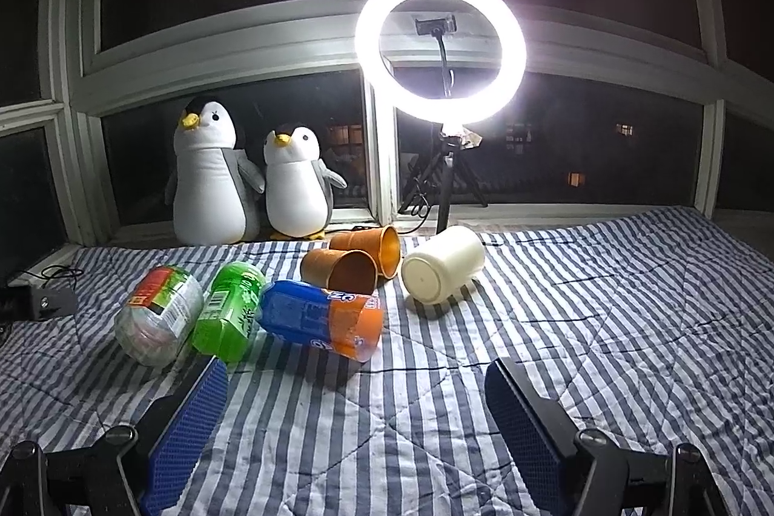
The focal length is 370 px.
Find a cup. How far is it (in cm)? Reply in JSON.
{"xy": [344, 271], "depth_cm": 45.9}
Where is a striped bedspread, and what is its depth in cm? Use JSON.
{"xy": [347, 493], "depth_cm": 23.3}
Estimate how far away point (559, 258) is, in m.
0.544
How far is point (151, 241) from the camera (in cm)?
79.1
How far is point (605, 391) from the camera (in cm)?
28.5
